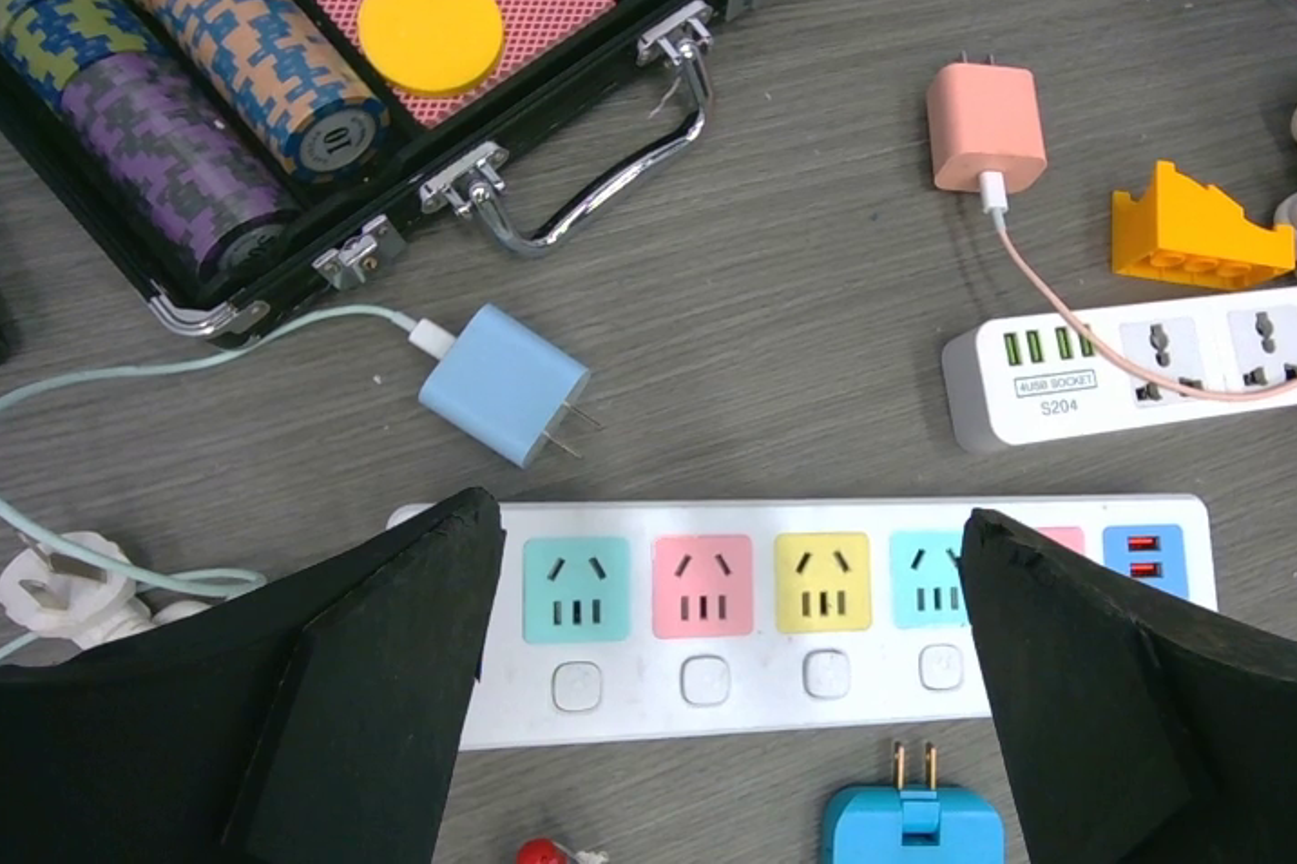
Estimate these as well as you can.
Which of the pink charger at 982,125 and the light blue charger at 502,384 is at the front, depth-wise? the light blue charger
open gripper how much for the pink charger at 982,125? Something like 4.5 cm.
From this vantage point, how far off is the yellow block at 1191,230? Depth: 31.5 cm.
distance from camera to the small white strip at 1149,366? I'd say 30.5 cm.
